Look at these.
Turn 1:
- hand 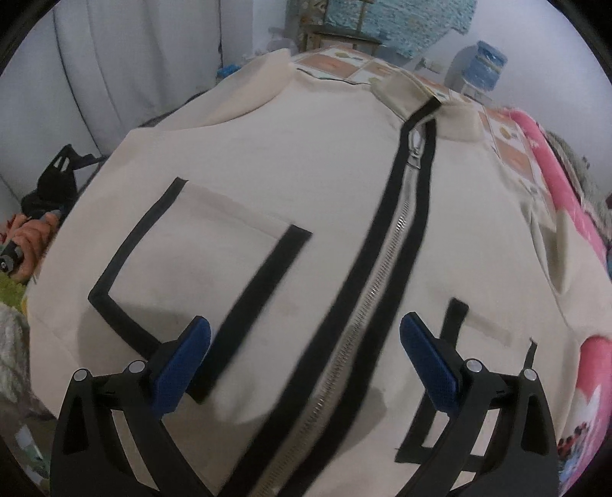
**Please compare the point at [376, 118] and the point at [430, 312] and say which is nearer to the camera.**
the point at [430, 312]

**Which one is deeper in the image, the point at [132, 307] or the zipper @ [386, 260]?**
the zipper @ [386, 260]

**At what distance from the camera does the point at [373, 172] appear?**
~0.200 m

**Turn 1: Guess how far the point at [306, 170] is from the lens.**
~0.190 m

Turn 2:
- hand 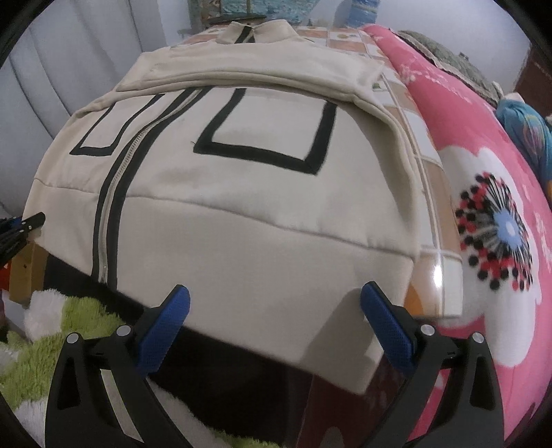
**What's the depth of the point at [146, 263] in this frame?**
~0.140 m

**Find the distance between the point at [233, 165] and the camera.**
~0.162 m

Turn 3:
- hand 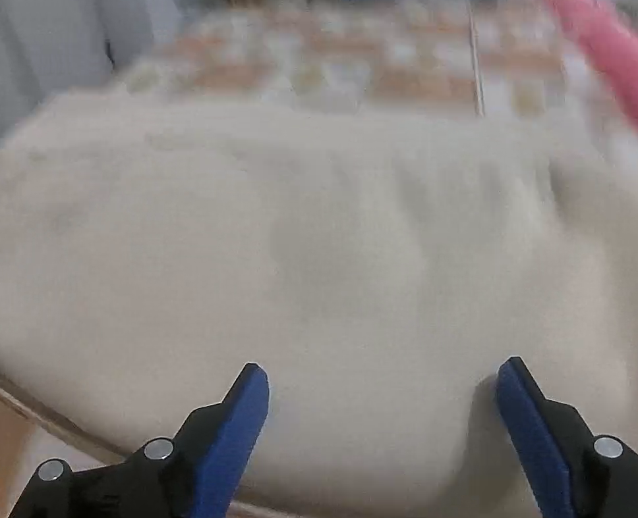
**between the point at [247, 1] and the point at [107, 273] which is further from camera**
the point at [247, 1]

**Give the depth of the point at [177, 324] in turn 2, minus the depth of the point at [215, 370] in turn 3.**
-0.048 m

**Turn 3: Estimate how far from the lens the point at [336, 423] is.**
~0.123 m

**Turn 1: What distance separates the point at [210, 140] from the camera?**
~0.194 m

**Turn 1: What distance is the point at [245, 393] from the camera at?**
~0.107 m

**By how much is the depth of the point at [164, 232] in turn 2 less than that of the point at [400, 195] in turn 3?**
0.038 m

